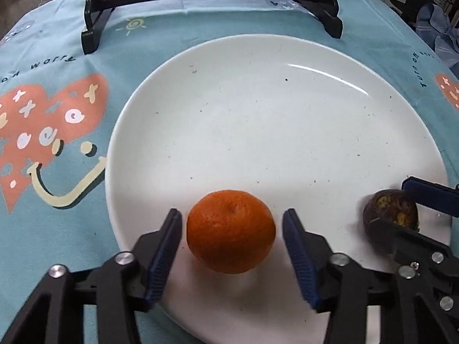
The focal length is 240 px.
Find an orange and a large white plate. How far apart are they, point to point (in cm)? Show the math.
Orange: at (231, 231), depth ≈ 9.9 cm
Large white plate: at (270, 93), depth ≈ 20.4 cm
Difference in the image plane ≈ 9.3 cm
Depth difference = 20.4 - 9.9 = 10.5 cm
Total distance = √(difference in the image plane² + depth difference²) = √(9.3² + 10.5²) = 14.0 cm
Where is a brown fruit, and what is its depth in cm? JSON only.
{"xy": [390, 213], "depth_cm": 12.2}
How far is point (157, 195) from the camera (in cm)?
14.1
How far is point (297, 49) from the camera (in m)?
0.213
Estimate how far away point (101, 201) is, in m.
0.138
